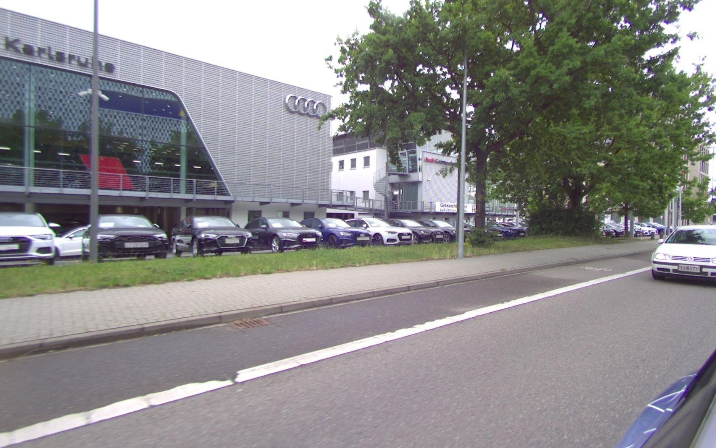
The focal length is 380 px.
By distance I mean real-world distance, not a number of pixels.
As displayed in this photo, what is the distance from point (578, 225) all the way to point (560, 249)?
9277 millimetres

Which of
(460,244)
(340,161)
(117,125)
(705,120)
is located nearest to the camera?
(460,244)

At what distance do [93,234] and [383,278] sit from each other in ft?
23.4

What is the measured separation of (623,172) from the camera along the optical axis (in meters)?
19.9

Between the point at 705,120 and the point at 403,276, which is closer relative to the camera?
the point at 403,276

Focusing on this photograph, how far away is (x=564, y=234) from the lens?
79.4 ft

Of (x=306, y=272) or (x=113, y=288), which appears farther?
(x=306, y=272)

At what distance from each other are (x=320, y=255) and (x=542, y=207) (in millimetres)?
19912

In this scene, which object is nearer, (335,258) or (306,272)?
(306,272)

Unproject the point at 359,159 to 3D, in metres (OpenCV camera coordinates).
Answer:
(0.21, -7.49, 45.48)

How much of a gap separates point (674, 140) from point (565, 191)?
239 inches

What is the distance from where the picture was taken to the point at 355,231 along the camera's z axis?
591 inches

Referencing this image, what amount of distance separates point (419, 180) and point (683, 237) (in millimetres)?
30851

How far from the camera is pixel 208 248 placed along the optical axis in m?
11.5

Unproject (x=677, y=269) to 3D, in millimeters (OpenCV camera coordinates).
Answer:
(7855, 1072, 9391)

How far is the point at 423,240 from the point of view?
16.6 m

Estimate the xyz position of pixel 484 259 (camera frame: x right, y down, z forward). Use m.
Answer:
(4.13, 1.12, 12.38)

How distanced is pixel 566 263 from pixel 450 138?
7.66 metres

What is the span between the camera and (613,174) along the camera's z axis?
19065mm

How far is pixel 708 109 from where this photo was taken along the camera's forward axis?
1899cm

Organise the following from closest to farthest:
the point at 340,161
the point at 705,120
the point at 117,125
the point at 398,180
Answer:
1. the point at 705,120
2. the point at 398,180
3. the point at 340,161
4. the point at 117,125

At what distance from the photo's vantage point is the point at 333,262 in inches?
403

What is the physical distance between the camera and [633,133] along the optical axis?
64.9ft
